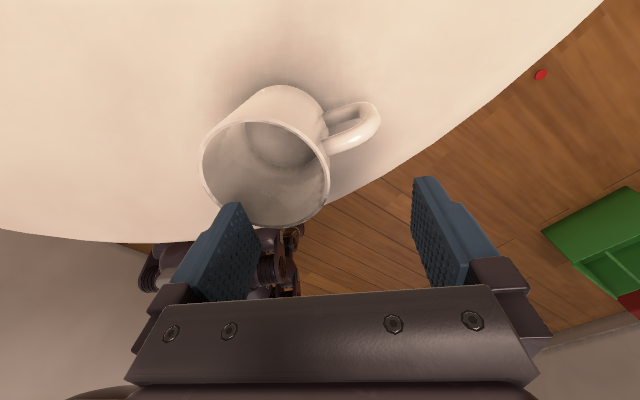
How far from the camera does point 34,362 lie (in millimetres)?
1022

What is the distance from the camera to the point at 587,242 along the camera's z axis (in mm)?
1092

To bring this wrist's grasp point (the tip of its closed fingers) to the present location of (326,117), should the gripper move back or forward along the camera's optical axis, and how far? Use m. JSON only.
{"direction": "forward", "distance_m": 0.040}

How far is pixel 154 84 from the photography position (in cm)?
18.3

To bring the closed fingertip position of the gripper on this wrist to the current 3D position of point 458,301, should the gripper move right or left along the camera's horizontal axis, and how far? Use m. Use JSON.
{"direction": "right", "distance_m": 0.030}

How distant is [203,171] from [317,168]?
85 millimetres

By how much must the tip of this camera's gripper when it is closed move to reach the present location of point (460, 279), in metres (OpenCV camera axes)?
(0.042, 0.017, -0.055)

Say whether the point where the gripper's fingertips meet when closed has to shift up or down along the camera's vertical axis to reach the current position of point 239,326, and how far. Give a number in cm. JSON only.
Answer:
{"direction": "down", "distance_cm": 2.5}

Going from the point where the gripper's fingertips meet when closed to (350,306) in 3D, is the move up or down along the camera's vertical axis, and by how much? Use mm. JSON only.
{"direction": "down", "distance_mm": 19}

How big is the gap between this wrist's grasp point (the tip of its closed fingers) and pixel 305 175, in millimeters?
75

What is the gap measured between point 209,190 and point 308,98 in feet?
0.313

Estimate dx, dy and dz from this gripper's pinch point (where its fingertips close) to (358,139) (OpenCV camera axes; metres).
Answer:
(0.017, -0.043, -0.003)

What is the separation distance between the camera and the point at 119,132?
20.9cm

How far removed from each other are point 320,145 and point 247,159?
0.089 m

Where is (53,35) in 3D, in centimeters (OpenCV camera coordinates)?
(-19.1, -11.8, 16.5)

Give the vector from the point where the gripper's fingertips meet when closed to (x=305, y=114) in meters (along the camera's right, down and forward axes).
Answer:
(-0.013, -0.061, 0.009)

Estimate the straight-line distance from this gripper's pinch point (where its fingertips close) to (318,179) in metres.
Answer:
0.047

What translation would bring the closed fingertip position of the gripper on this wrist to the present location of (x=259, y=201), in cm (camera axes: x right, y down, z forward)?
(-5.0, -0.8, 4.3)

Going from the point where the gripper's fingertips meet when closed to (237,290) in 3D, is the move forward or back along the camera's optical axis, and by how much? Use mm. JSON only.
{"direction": "back", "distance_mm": 18}

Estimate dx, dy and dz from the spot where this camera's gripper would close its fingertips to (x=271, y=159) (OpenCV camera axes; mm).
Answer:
(-49, -47, 82)
